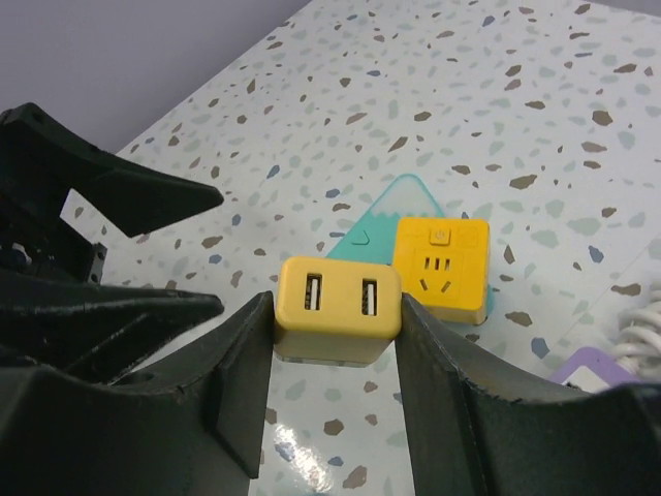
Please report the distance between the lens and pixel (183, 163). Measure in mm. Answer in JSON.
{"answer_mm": 538}
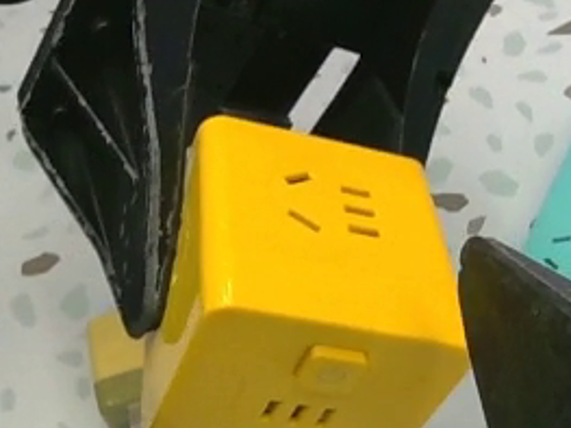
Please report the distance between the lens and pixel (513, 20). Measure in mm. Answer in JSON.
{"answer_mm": 507}
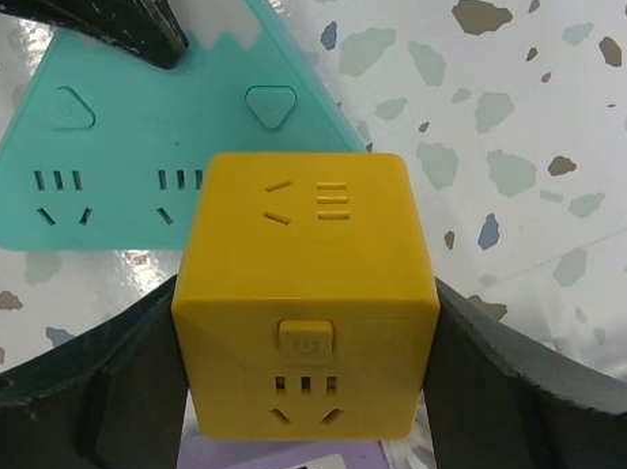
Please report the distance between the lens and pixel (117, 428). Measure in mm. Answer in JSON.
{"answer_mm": 86}
